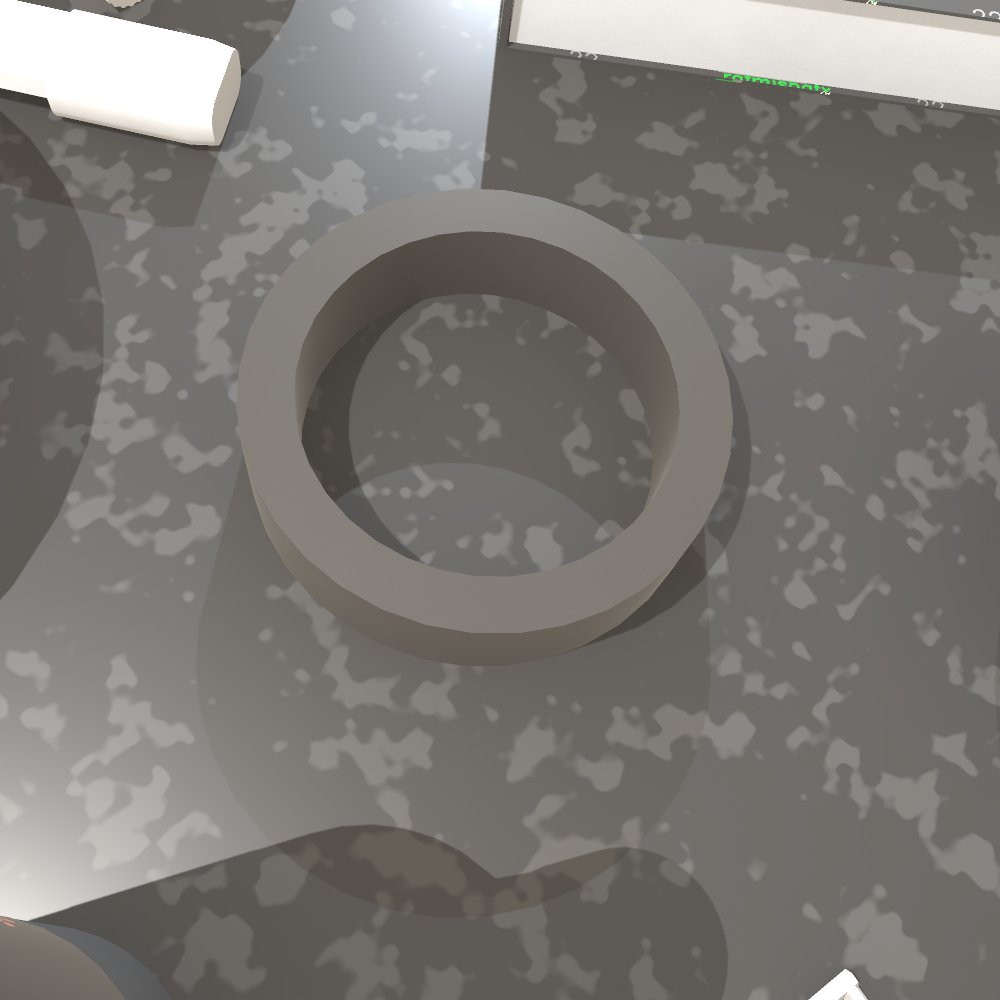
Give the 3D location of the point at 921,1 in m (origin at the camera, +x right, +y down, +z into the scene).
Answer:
(0.098, -0.116, 0.270)

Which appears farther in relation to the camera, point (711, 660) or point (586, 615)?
point (711, 660)

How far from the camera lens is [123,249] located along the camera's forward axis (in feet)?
0.850

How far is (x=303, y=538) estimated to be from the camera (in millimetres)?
212

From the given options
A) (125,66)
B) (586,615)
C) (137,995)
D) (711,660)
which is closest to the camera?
(137,995)

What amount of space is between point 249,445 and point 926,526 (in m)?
0.146

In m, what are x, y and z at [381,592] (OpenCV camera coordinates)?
(-0.021, 0.017, 0.210)

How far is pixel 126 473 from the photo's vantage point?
0.239 meters

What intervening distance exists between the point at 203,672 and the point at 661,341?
0.113 m

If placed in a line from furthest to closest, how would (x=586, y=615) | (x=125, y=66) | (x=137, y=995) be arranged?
(x=125, y=66) → (x=586, y=615) → (x=137, y=995)

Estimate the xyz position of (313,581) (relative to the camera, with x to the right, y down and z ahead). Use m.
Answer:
(-0.036, 0.016, 0.221)

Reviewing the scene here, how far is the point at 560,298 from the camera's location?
0.258 m

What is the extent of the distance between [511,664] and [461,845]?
0.119 feet

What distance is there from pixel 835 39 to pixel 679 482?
0.133 m

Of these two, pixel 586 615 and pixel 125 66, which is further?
pixel 125 66

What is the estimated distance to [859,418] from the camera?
26.2 cm

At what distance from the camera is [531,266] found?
251 mm

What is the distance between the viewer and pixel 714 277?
0.893 feet

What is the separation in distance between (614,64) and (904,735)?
0.580 ft

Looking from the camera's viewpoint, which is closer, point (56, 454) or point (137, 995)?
point (137, 995)

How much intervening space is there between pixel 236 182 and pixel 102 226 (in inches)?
1.25

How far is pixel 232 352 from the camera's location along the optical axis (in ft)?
0.826

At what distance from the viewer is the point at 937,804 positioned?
0.754 feet
